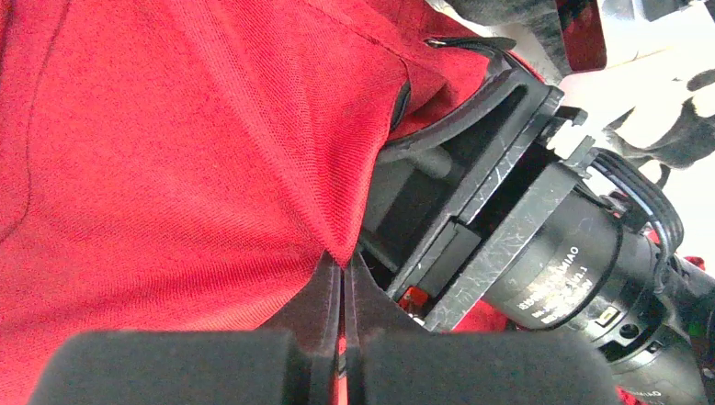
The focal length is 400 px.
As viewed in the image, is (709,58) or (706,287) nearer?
(706,287)

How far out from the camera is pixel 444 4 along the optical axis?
250 mm

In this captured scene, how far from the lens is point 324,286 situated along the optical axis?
10.4cm

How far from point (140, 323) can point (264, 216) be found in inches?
2.44

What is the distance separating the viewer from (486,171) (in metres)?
0.120

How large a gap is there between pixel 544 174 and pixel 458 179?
25 millimetres

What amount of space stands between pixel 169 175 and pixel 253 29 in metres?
0.062

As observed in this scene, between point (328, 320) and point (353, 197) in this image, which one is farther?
point (353, 197)

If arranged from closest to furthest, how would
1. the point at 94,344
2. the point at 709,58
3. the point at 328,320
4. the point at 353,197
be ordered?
the point at 94,344, the point at 328,320, the point at 353,197, the point at 709,58

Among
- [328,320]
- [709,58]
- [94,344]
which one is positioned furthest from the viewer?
[709,58]

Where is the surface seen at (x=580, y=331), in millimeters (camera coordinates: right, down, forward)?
(76, 44, 135)

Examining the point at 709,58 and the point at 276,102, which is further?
the point at 709,58

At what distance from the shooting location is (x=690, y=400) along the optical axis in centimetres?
13.4

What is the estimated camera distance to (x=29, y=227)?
14.5 centimetres

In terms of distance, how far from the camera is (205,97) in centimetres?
14.8

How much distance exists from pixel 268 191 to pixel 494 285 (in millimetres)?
88

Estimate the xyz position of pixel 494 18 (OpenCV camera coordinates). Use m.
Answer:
(0.086, -0.115, 0.247)

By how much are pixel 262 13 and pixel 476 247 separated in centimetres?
11.0

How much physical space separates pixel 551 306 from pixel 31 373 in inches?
7.44

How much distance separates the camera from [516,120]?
0.115 m

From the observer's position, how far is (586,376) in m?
0.032

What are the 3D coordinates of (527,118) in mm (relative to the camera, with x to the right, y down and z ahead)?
(49, -24, 115)

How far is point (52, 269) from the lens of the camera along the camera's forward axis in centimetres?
14.6
